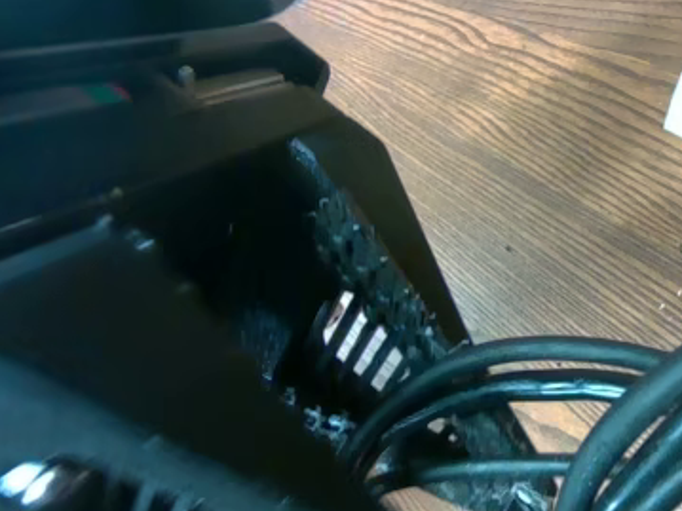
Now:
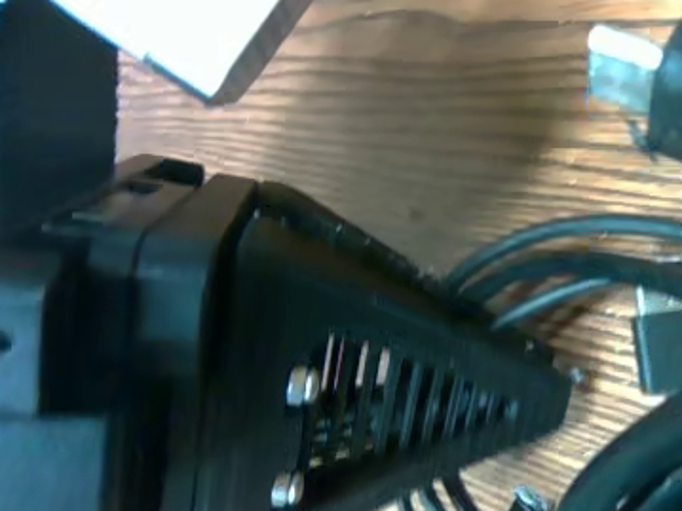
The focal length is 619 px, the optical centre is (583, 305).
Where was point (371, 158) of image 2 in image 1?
[662, 196]
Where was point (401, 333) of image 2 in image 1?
moved
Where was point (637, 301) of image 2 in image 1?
out of view
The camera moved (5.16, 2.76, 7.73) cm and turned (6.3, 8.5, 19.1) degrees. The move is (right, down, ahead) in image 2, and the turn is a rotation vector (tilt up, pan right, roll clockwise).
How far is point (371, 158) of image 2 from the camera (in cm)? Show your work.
Match in image 1: (662, 196)
Lens distortion: small
With the camera's turn undone = (662, 196) rotated by (-6.3, -8.5, -19.1) degrees = (543, 260)
Parallax in x = 543 − 371 = 172 px
Pixels from centre = 543 − 583 = -40 px
Depth = (focal length × move right − pixels from centre × move ahead) ÷ parallax = (619 × 5.16 − (-40) × 7.73) ÷ 172 = (3194.04 − (-309.2)) ÷ 172 = 3503.24 ÷ 172 = 20.4 cm
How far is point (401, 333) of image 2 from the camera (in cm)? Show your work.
Match in image 1: it moved, so can't triangulate
Depth by eye ≈ 11.3 cm
